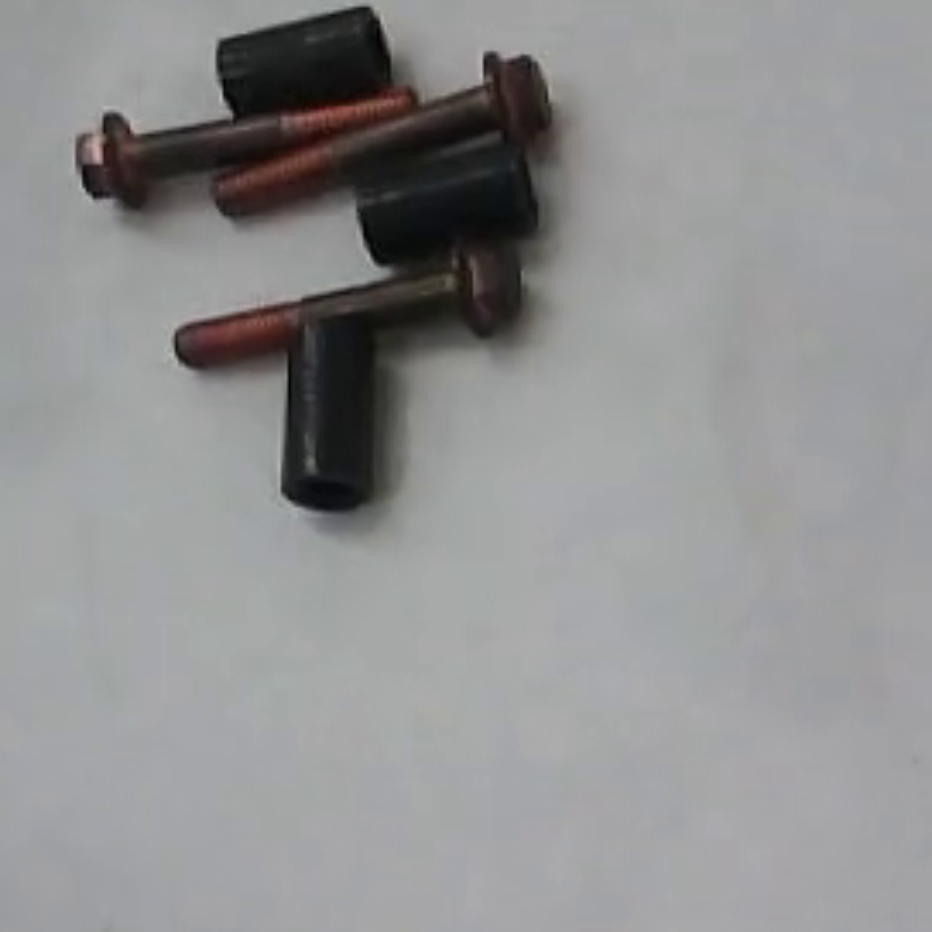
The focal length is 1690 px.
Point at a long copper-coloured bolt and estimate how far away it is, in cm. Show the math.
Position in the image: (508, 107)
Edge pixels: (252, 215), (542, 83)
Span in the image = √((542 - 252)² + (215 - 83)²) = 319 px
True span ≈ 6.7 cm
Depth = focal length · true span / span in the image = 1690 · 6.7 / 319 = 35.5 cm
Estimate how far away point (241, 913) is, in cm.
31.1
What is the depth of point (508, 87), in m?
0.332
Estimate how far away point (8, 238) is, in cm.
37.1
